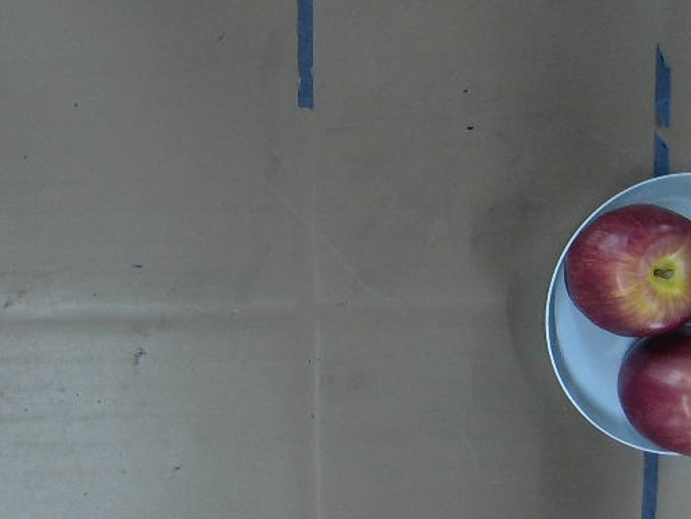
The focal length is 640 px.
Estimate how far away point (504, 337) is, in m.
0.437
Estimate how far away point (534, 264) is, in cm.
43.2
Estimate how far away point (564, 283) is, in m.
0.419
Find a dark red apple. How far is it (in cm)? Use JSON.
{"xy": [640, 264], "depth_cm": 36.1}
